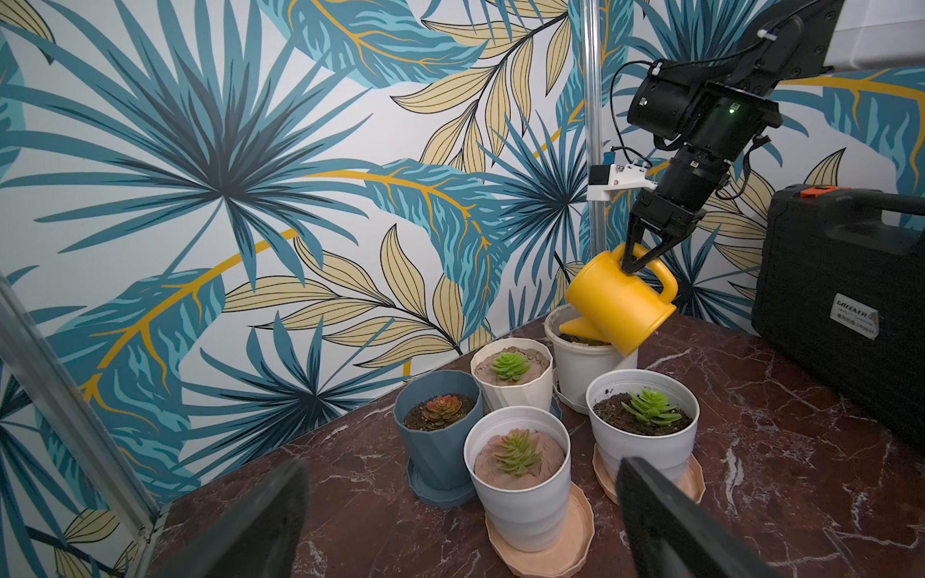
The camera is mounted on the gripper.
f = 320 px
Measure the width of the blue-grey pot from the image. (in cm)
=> 11.5 cm.
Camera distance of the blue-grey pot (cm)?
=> 44.1 cm.
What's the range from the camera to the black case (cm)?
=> 49.4 cm.
